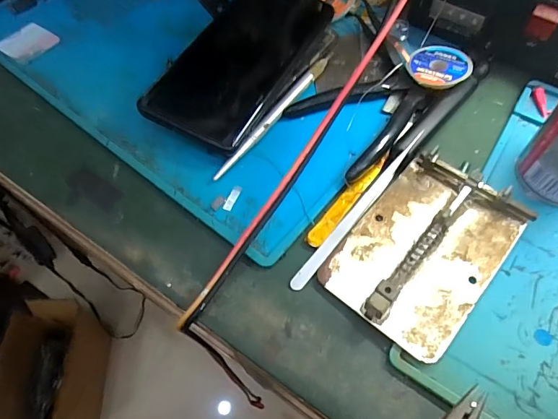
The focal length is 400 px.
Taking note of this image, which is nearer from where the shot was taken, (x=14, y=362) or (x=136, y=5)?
(x=136, y=5)

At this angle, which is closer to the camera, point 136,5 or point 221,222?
point 221,222

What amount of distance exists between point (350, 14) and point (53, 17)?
25.7 centimetres

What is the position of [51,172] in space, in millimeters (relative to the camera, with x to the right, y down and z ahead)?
(-146, -24, 269)

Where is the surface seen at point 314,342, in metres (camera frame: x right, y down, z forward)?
(0.019, 0.072, 0.217)

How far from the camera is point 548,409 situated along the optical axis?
19.3 cm

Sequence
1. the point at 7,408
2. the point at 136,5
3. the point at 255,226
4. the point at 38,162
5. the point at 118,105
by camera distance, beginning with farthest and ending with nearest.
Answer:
the point at 7,408, the point at 136,5, the point at 118,105, the point at 38,162, the point at 255,226

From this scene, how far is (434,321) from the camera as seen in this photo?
213 millimetres

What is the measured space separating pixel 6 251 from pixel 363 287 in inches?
40.42

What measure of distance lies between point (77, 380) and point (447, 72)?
800 mm

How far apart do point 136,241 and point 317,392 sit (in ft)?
0.446

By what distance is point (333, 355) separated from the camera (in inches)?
8.35

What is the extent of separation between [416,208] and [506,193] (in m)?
0.052

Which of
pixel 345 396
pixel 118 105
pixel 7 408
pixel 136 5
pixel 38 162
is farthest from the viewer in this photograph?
pixel 7 408

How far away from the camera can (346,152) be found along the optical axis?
28.0 cm

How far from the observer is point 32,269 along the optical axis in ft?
3.447

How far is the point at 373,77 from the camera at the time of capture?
1.029ft

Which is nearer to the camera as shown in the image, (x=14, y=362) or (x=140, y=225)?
(x=140, y=225)

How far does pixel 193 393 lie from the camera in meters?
1.018

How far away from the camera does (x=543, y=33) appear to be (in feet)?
0.914

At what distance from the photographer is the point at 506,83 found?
305 millimetres

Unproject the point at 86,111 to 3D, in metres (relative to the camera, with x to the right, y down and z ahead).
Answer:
(-0.141, -0.072, 0.306)

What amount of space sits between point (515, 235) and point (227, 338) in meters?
0.179
